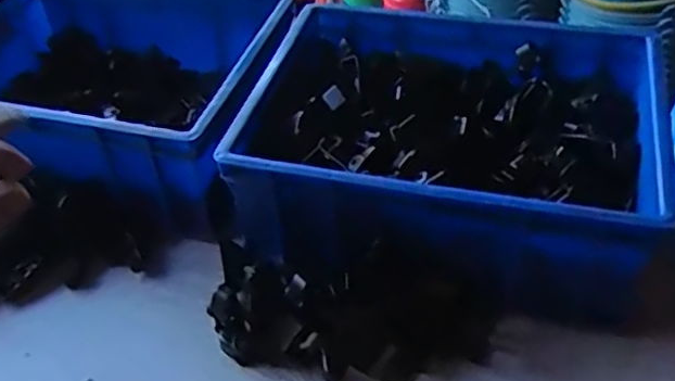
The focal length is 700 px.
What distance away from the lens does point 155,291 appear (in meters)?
0.612

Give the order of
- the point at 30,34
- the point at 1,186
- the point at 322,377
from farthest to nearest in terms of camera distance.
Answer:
the point at 30,34 > the point at 322,377 > the point at 1,186

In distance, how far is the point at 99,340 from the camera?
57.7 cm

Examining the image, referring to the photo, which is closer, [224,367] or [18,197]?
[18,197]

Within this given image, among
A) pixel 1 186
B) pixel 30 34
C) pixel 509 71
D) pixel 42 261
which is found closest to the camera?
pixel 1 186

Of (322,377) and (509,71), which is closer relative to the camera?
(322,377)

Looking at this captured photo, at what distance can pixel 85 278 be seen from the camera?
618 millimetres

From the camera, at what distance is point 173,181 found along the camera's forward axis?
1.994 feet

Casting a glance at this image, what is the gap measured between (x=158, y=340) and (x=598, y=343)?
353mm

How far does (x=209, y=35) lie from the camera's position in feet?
2.728

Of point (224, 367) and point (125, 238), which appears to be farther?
point (125, 238)

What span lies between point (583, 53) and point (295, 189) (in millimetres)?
329

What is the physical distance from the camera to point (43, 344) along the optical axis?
57.3cm

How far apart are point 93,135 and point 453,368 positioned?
1.148ft

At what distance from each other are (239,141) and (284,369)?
0.189 m

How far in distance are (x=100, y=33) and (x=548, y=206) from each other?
60.4 cm

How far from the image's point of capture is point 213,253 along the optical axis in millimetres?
642

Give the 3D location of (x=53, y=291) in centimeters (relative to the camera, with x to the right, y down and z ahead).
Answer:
(-25.4, 9.0, 61.4)

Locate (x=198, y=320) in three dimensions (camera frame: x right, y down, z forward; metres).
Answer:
(-0.117, 0.110, 0.584)

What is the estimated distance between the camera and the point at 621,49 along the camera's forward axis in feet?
2.225

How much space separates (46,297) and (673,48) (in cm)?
132.6

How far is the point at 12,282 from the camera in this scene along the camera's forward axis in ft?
1.978

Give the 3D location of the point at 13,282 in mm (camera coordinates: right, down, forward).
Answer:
(-286, 81, 603)
